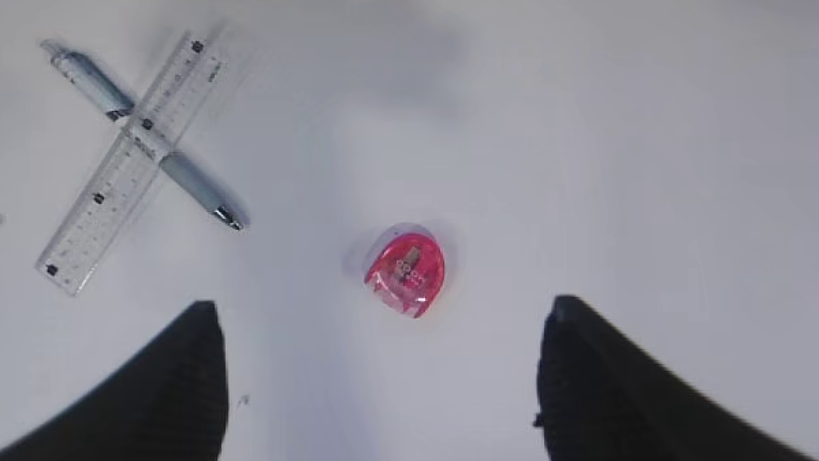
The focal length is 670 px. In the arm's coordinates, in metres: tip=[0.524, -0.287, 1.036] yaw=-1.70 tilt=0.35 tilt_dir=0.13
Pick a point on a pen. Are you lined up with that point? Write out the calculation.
Pen: at (75, 66)
Going straight down, the gripper lands at: (410, 184)
Offset right in the image ≈ -0.183 m
Offset up in the image ≈ 0.064 m
Image right, in the arm's axes = (cos(yaw), sin(yaw)) = (cos(-1.70), sin(-1.70)) = (-0.129, -0.992)
Image up, in the arm's axes = (-sin(yaw), cos(yaw)) = (0.992, -0.129)
Move = offset right · image right + offset up · image up = -0.183 · (-0.129, -0.992) + 0.064 · (0.992, -0.129) = (0.087, 0.173) m
Goal = tip + move = (0.524, -0.287) + (0.087, 0.173) = (0.611, -0.114) m
Length of the move = √(0.087² + 0.173²) = 0.194 m
Lined up (within 0.02 m)? 0.194 ≥ 0.02, so no
